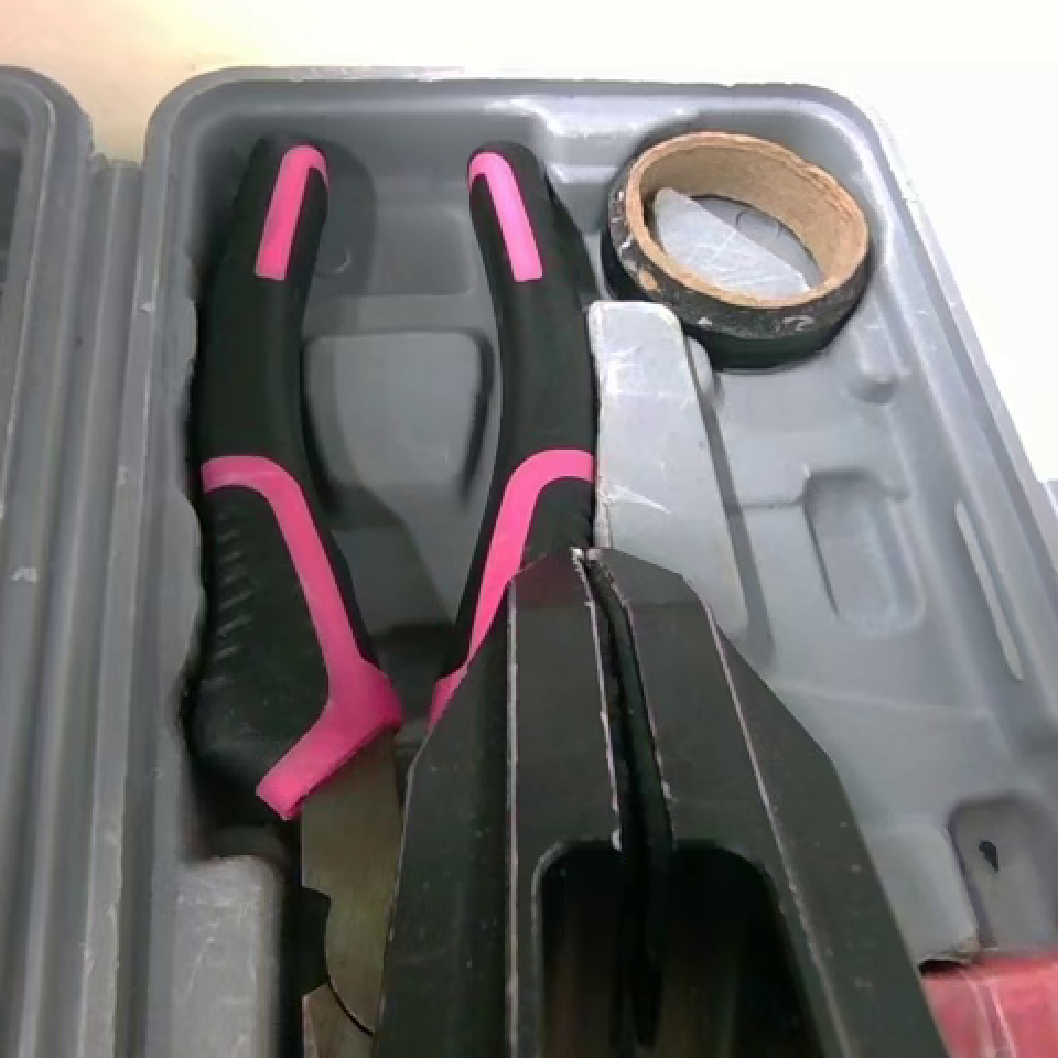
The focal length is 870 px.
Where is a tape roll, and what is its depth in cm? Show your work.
Position in the image: (750, 331)
Endpoints: (628, 165), (842, 321)
Span in pixels = √((842 - 628)² + (321 - 165)²) = 265 px
Real span ≈ 3.9 cm
Depth = focal length × real span / span in pixels = 870 × 3.9 / 265 = 12.8 cm
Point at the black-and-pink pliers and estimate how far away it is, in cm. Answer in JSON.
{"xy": [294, 710], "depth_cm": 8.7}
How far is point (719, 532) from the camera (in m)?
0.10
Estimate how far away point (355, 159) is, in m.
0.13
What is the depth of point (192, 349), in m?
0.11
